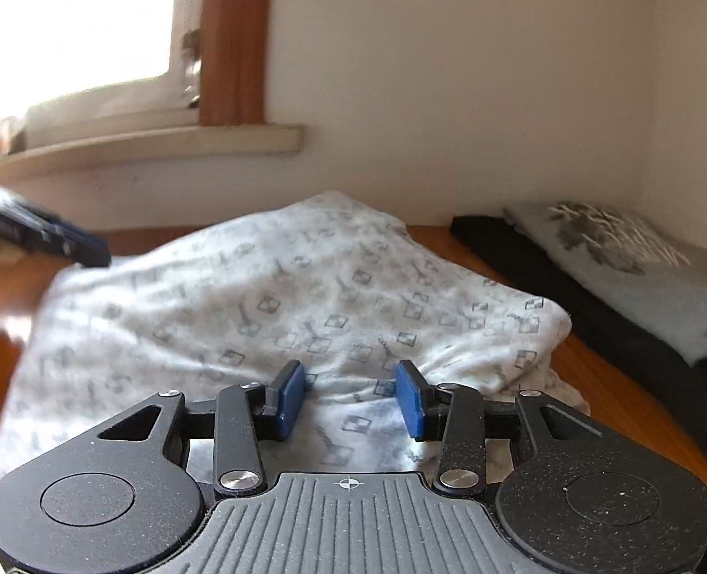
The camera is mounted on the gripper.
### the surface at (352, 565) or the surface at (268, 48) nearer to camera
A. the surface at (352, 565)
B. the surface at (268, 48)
A

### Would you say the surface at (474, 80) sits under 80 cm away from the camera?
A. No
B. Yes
B

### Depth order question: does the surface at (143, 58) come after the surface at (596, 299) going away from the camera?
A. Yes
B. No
A

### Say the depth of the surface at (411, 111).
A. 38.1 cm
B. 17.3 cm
A

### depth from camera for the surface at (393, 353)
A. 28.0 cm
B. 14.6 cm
B

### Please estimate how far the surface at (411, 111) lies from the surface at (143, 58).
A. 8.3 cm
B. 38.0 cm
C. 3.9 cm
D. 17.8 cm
B

